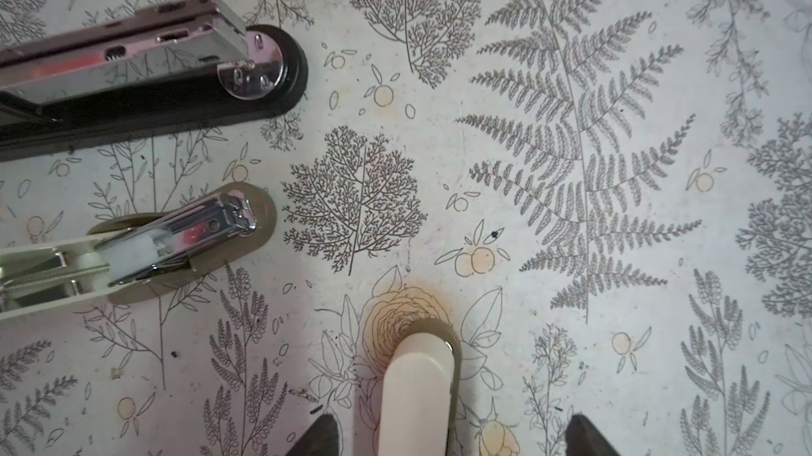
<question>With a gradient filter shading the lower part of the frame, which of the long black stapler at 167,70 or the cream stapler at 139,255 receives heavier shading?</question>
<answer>The cream stapler</answer>
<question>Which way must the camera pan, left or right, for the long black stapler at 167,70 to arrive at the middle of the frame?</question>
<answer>Left</answer>
